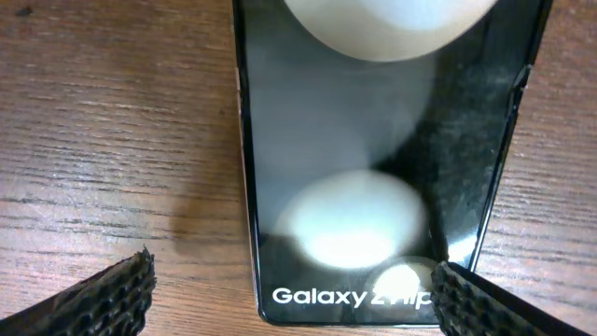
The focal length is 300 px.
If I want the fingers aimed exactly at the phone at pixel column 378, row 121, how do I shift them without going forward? 0.9 in to the right and 1.9 in up
